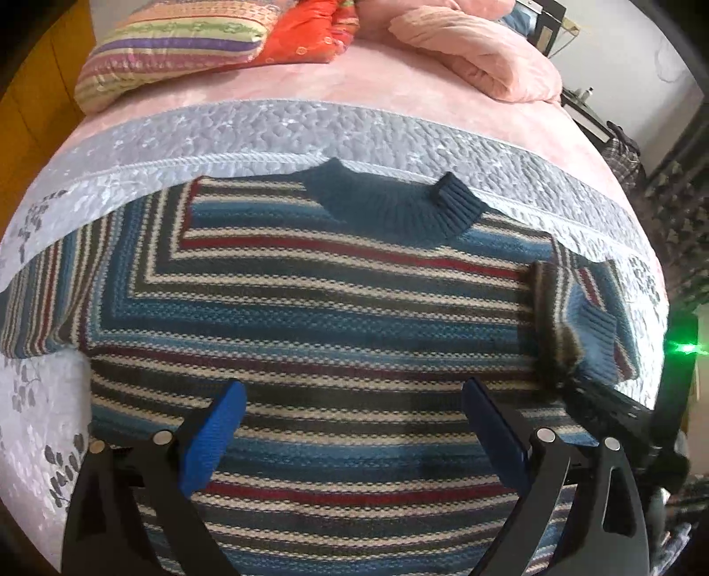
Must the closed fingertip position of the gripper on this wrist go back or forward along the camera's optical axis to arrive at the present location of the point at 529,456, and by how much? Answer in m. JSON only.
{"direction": "back", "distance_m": 0.069}

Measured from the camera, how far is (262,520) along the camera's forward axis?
139mm

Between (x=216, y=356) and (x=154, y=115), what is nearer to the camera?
(x=216, y=356)

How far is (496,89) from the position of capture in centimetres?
41.2

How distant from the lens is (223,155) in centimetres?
26.1

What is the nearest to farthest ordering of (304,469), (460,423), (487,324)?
(304,469) < (460,423) < (487,324)

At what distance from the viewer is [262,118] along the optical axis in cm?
29.3

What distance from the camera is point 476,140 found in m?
0.344

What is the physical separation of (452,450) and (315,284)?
169 millimetres

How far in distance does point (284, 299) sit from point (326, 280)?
3.6 cm

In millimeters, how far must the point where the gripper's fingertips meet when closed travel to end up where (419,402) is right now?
86

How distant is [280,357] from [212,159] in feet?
0.806

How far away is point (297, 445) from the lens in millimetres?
165

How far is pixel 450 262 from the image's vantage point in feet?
0.775

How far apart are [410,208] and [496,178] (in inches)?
6.96

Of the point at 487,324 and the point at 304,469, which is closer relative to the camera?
the point at 304,469

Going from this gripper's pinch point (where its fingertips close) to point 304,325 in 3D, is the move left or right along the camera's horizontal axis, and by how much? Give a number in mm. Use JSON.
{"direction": "left", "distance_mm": 36}

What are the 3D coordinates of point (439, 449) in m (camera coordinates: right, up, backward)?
(0.065, -0.113, -0.178)

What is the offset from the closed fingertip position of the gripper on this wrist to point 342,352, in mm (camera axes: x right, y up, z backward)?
(-8, -2, -65)

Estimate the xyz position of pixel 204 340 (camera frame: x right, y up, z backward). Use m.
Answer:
(-0.112, -0.029, -0.182)

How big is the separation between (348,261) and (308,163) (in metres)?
0.135

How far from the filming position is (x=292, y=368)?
0.605 ft

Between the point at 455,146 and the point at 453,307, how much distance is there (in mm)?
259

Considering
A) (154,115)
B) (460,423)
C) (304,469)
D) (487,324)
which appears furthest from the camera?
(154,115)

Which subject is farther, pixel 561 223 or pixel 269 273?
pixel 561 223

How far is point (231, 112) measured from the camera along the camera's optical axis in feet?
0.972

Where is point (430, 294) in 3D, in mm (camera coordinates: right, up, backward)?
(63, 5, -221)
